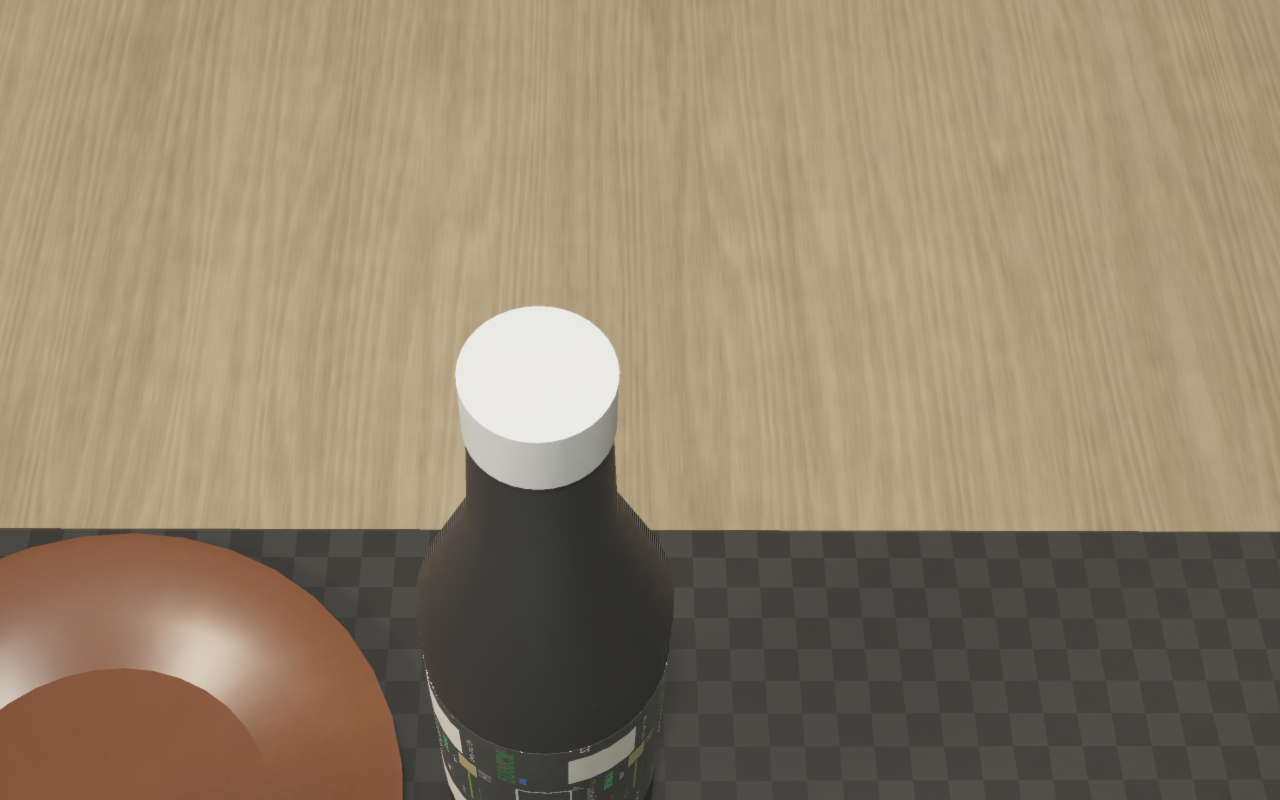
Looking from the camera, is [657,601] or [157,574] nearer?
[657,601]

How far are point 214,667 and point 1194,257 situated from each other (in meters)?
1.454

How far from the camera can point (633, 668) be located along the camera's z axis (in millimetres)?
364

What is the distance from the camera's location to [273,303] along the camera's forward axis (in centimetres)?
167.1

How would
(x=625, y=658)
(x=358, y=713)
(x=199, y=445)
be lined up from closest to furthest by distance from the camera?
1. (x=625, y=658)
2. (x=358, y=713)
3. (x=199, y=445)

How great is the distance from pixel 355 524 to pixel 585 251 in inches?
15.37

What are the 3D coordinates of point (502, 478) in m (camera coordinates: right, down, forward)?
(-0.026, 0.015, 0.305)

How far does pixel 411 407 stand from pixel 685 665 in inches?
44.08

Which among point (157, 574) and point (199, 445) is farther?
point (199, 445)

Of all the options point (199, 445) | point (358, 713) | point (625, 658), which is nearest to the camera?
point (625, 658)

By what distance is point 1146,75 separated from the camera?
1.885m

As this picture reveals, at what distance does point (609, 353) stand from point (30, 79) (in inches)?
66.94

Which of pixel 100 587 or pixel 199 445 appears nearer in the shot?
pixel 100 587

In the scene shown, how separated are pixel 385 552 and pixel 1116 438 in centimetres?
121.6

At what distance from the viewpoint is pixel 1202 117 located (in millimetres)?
1853

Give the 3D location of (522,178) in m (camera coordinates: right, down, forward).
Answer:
(-0.127, -0.240, 1.771)

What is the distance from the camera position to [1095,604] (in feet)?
1.754

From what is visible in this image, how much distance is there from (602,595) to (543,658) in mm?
20

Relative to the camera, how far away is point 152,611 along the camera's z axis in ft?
1.673

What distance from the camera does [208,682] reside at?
504mm

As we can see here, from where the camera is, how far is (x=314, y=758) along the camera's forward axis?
48.7 cm

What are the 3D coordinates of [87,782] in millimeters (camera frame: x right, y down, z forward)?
(-165, 114, 487)

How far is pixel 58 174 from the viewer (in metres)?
1.752
